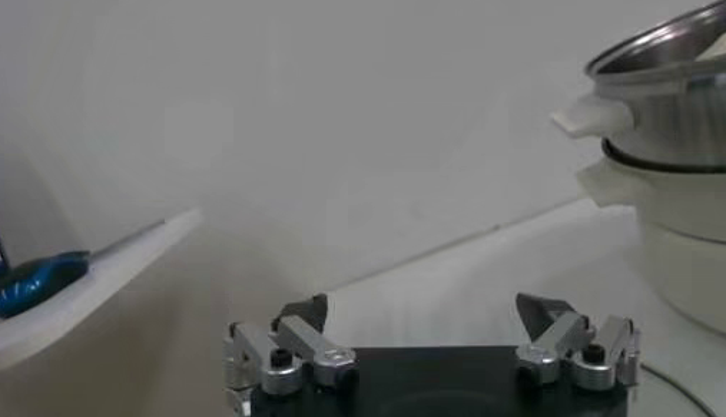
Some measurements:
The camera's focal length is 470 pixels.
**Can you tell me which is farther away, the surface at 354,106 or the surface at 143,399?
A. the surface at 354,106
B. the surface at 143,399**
B

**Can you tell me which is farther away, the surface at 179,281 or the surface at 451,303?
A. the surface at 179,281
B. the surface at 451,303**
A

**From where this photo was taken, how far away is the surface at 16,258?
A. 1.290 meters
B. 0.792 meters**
B

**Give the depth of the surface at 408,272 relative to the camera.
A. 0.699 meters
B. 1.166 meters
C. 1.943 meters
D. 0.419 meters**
A

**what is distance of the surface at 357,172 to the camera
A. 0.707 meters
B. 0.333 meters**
A

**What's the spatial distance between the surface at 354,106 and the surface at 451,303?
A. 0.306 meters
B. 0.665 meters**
A

